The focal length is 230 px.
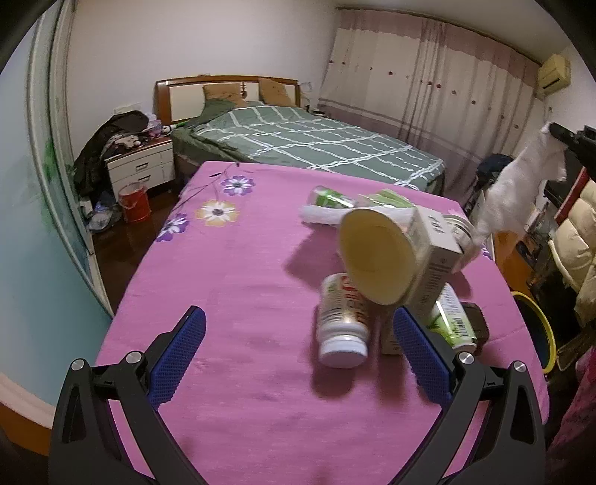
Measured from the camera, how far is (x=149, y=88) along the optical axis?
1392 millimetres

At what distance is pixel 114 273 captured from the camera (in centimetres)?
109.6

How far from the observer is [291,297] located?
0.248 m

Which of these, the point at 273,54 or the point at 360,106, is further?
the point at 360,106

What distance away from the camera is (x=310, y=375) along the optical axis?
0.595 feet

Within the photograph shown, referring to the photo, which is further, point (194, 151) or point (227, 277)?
point (194, 151)

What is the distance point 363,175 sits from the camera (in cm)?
104.3

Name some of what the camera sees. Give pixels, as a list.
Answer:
- yellow-rimmed bin (536, 328)
- white wrapper (518, 187)

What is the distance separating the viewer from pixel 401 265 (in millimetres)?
171

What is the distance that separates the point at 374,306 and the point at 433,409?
0.133 metres

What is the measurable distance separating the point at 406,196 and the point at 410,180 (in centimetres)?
75.3

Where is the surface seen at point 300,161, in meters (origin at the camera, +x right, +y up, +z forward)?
(0.027, 0.417, 1.088)

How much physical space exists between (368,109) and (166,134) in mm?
2627

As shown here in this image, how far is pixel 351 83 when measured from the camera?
8.788ft

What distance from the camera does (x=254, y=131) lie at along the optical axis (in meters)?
1.538

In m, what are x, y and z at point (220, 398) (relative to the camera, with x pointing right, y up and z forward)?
(-0.063, -0.127, 0.153)

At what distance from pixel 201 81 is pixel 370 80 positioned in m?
2.261
